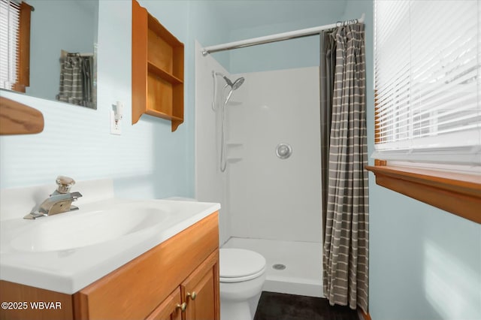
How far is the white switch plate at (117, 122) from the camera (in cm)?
121.0
